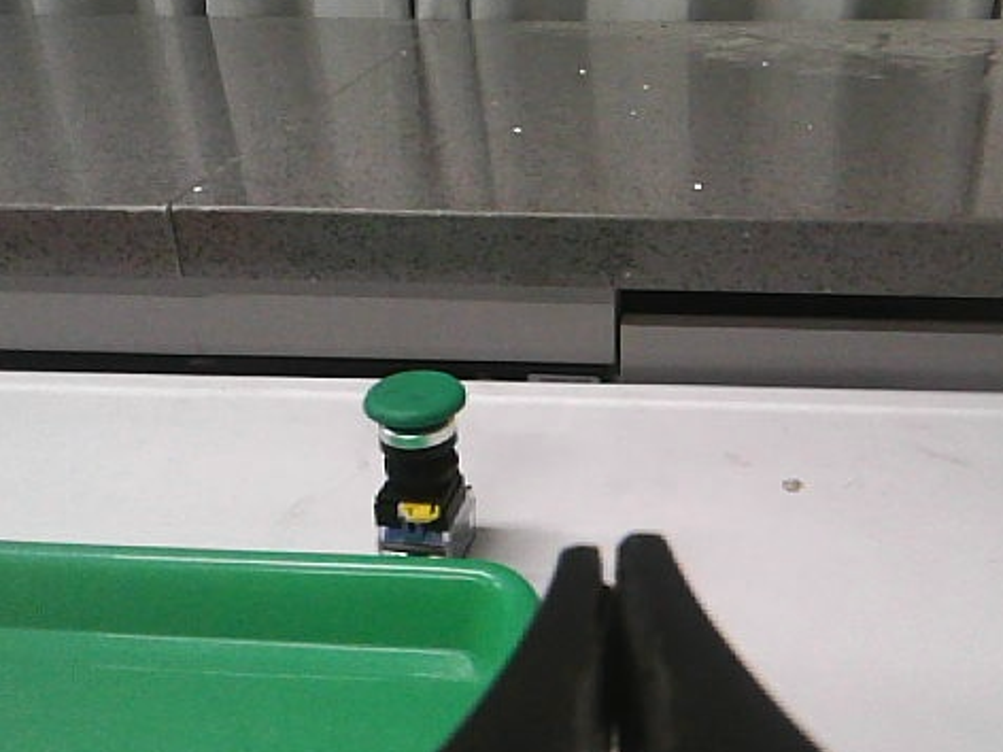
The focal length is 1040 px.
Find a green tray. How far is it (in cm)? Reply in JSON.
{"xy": [145, 708], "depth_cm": 35.4}
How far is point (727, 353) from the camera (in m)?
0.556
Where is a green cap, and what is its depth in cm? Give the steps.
Location: (419, 400)
Opposite edges: (364, 407), (463, 394)
Size in the image = sqrt((463 - 364)**2 + (407 - 394)**2) = 100 px
Real size ~ 3.6 cm
Distance = focal length * real size / size in the image = 1040 * 3.6 / 100 = 37.4 cm
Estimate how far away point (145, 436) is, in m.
0.517
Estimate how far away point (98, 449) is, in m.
0.507
